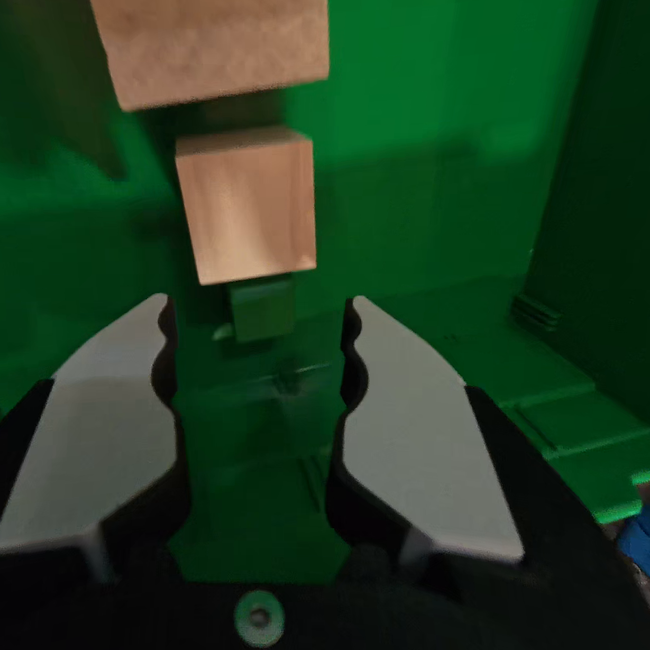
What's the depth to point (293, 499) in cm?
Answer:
16.6
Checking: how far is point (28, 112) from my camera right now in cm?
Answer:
12.3
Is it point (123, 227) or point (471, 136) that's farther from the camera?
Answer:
point (471, 136)
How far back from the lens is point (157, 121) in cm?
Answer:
13.8
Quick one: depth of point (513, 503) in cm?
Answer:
7.4
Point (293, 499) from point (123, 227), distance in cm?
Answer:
12.3
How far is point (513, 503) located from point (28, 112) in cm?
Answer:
16.5
